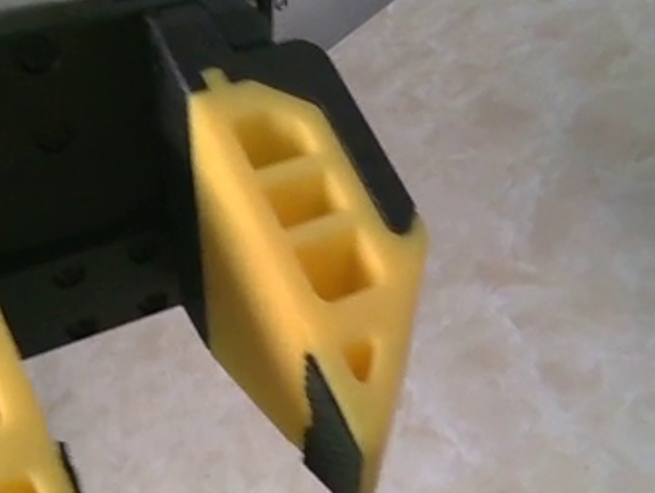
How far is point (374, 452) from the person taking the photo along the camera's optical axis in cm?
10.1

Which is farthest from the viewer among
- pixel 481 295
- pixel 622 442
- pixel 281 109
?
pixel 481 295

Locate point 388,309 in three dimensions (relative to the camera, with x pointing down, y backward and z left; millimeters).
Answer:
(9, -111, -9)

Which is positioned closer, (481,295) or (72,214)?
(72,214)

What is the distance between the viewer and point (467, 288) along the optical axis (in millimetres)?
465

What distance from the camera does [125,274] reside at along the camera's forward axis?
0.525ft

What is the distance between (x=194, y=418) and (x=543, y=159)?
27.8 centimetres

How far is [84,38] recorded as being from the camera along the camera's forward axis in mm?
130

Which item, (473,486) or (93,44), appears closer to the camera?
(93,44)

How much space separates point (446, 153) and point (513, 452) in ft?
0.781

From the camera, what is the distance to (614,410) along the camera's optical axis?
375 mm

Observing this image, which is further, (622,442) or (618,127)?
(618,127)

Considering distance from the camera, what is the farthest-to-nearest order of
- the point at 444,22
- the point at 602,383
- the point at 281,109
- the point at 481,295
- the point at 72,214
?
1. the point at 444,22
2. the point at 481,295
3. the point at 602,383
4. the point at 72,214
5. the point at 281,109

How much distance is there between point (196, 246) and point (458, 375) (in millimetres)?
307

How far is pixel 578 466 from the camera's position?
36.4 cm

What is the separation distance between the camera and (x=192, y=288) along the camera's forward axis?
0.156 metres

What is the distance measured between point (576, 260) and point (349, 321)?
363 mm

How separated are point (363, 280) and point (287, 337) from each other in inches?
0.60

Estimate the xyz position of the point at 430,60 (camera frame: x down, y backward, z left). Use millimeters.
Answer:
(-146, -637, -81)

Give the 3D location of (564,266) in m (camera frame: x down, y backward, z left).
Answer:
(0.012, -0.445, -0.133)

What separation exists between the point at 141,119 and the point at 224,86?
0.085 feet

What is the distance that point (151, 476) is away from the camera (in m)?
0.479

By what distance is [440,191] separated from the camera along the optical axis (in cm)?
53.2
